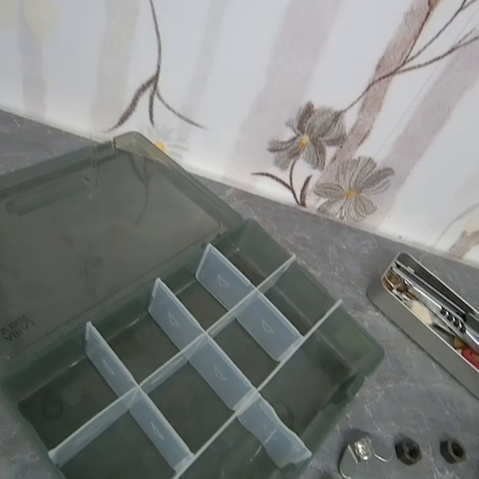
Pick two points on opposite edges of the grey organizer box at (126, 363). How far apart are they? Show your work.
Actual span ≈ 29.6 cm
Endpoints: (28, 430), (289, 254)
Apparent span = √((289 − 28)² + (430 − 254)²) = 315 px
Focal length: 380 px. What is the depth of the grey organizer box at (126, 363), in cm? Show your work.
Distance from the camera = focal length × actual span / apparent span = 380 × 29.6 / 315 = 35.7 cm
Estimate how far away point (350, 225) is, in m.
0.61
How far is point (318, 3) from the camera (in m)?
0.40
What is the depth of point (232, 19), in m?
0.42
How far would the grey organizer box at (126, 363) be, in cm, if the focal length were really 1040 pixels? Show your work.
Distance from the camera = focal length × actual span / apparent span = 1040 × 29.6 / 315 = 97.7 cm
